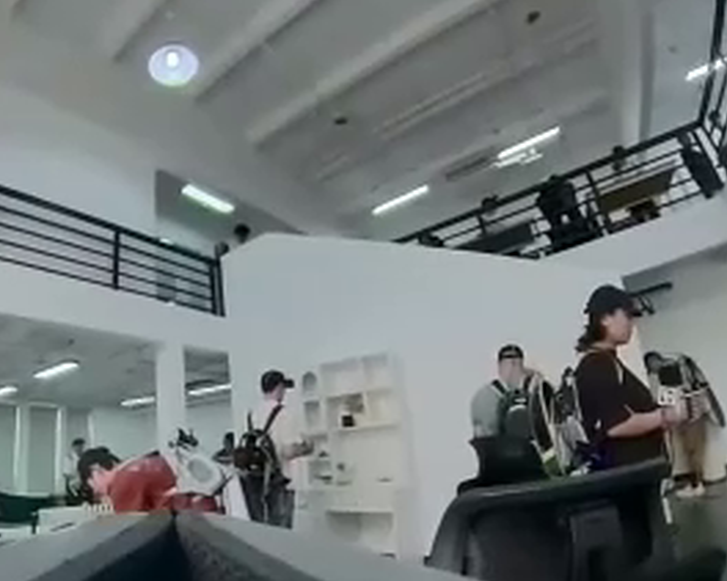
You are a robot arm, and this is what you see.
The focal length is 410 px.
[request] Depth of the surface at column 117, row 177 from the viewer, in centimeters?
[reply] Approx. 405 centimeters.
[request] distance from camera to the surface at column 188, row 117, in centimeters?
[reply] Approx. 526 centimeters.
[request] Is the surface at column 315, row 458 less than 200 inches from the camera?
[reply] Yes.
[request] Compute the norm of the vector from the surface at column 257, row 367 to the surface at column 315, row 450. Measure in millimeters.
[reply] Approx. 1091 millimeters.
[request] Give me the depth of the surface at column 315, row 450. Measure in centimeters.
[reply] Approx. 370 centimeters.
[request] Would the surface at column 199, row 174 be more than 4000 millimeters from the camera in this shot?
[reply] Yes.
